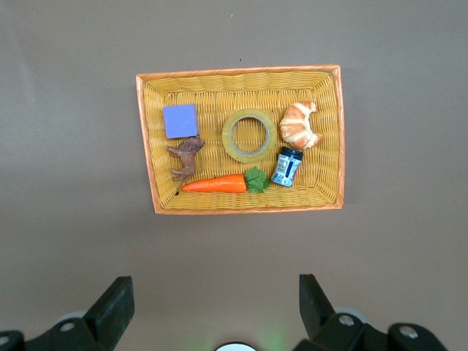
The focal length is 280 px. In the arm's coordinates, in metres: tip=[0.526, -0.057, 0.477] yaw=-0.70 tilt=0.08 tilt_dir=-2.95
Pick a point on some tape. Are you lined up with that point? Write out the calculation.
Tape: at (243, 156)
Spot straight below the gripper: (239, 165)
Offset right in the image ~ 0.010 m
Offset up in the image ~ 0.024 m
Image right, in the arm's axes = (cos(yaw), sin(yaw)) = (cos(-0.70), sin(-0.70)) = (0.765, -0.644)
Image up, in the arm's axes = (-sin(yaw), cos(yaw)) = (0.644, 0.765)
Move = offset right * image right + offset up * image up = 0.010 * (0.765, -0.644) + 0.024 * (0.644, 0.765) = (0.023, 0.012) m
New position = tip + move = (0.526, -0.057) + (0.023, 0.012) = (0.549, -0.045) m
Distance to move = sqrt(0.023**2 + 0.012**2) = 0.026 m
Lined up (within 0.02 m)? 0.026 >= 0.02, so no
